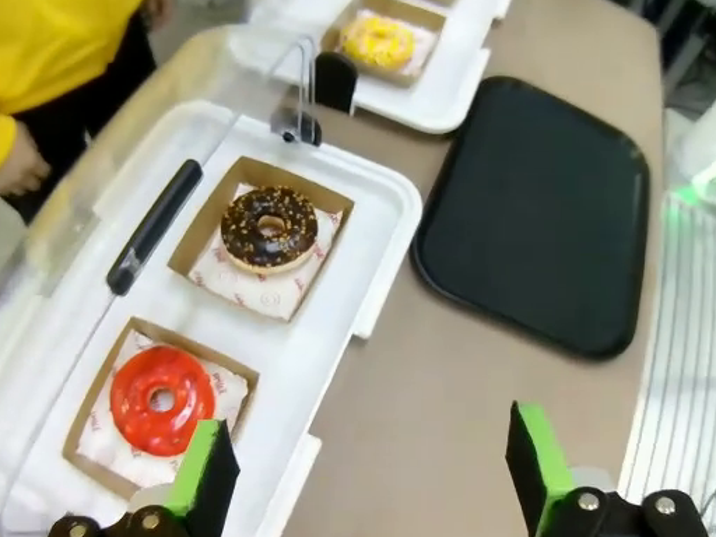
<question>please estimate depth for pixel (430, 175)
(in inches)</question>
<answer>Looks like 22.0 inches.</answer>
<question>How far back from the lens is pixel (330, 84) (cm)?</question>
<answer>The depth is 55.8 centimeters.</answer>
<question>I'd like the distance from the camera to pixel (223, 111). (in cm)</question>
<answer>Around 32.9 centimeters.</answer>
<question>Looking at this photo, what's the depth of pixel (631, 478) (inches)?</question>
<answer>I'd estimate 22.3 inches.</answer>
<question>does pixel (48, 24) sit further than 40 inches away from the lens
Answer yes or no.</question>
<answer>no</answer>
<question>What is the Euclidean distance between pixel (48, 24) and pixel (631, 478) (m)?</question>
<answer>Around 0.923 meters.</answer>
